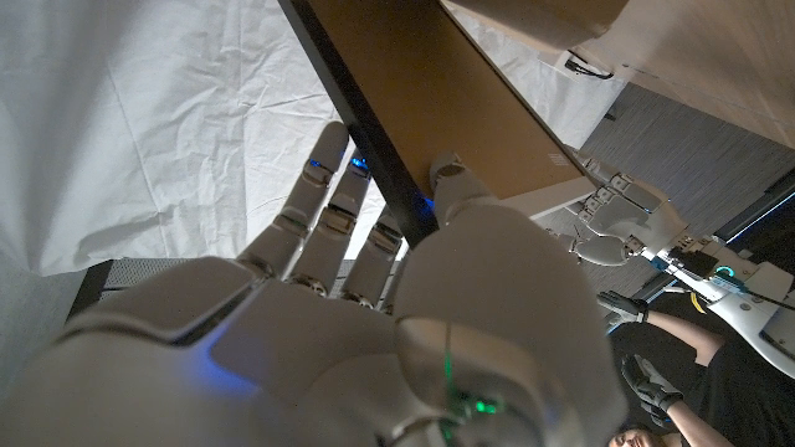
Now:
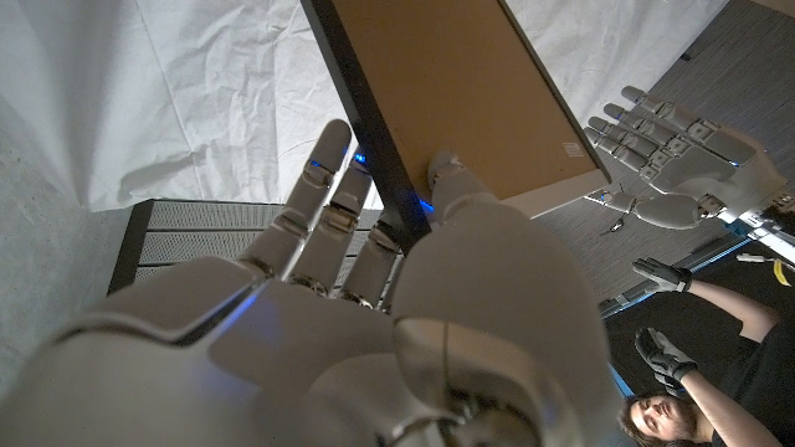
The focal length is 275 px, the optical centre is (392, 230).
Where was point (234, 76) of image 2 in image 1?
[205, 143]
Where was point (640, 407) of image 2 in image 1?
[616, 443]
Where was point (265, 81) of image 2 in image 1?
[235, 147]
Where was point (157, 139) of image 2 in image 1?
[122, 202]
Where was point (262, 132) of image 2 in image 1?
[232, 192]
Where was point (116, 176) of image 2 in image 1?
[74, 239]
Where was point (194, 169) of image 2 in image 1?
[160, 228]
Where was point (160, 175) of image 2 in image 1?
[123, 236]
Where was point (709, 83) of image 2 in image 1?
[633, 139]
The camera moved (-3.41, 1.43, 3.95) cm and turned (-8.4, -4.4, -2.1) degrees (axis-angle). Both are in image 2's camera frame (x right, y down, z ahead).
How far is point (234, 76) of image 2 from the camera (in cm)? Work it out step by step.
Match in image 1: (205, 143)
Lens distortion: small, but non-square pixels can throw off triangulation
Estimated depth ≈ 59.0 cm
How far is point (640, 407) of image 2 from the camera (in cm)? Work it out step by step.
Match in image 1: (616, 443)
Lens distortion: small, but non-square pixels can throw off triangulation
Estimated depth ≈ 113.8 cm
